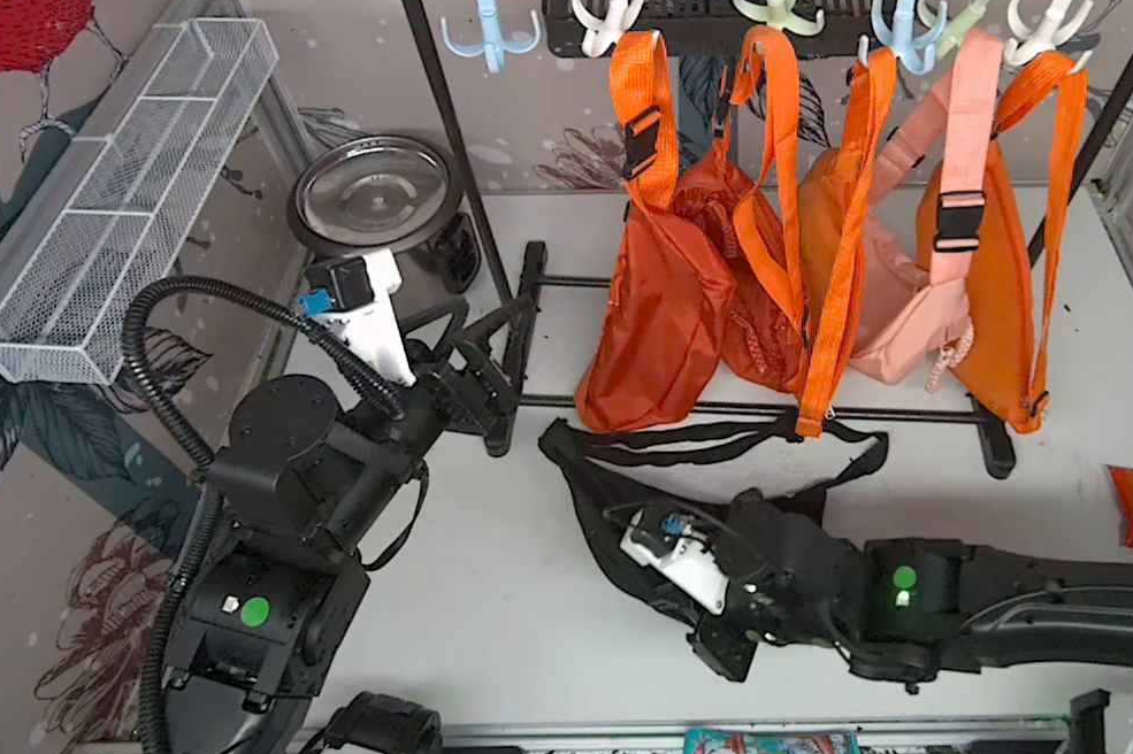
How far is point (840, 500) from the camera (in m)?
0.921
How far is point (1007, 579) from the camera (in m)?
0.523
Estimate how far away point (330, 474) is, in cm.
46.8
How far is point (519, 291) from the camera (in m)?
1.107
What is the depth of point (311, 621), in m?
0.460
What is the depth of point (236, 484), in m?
0.434
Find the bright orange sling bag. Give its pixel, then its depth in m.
(1011, 286), 0.895 m
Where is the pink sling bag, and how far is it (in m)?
(917, 328), 0.857 m
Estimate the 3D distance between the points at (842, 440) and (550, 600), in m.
0.368
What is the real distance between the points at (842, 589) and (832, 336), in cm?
29.7
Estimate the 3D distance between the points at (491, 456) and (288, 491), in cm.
53.5
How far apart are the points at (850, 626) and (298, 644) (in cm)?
34.4
